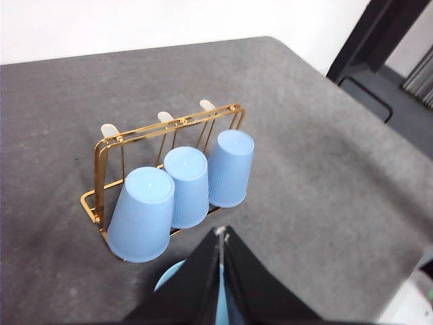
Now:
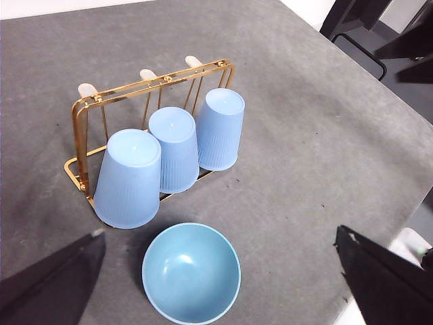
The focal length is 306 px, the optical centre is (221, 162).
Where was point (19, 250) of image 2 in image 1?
[33, 280]
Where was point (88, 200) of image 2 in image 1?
[101, 232]
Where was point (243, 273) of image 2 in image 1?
hidden
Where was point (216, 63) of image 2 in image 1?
[228, 108]
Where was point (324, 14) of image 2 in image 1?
[331, 59]
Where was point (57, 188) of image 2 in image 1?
[73, 220]
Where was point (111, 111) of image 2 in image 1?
[128, 148]
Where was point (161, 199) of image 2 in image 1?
[171, 233]
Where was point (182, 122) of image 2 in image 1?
[195, 161]
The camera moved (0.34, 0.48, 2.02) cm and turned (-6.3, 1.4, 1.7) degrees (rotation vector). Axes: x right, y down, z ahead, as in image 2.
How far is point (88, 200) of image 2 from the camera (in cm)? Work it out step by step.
Match in image 1: (101, 232)
Lens distortion: small
Without the rotation = (101, 232) rotated by (6.3, -1.4, -1.7) degrees = (96, 201)
Shift in x = 96 - 88 = 8 px, too small to triangulate
Depth ≈ 44.3 cm
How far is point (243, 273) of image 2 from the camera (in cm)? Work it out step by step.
Match in image 1: hidden, so can't triangulate
Depth ≈ 45.1 cm
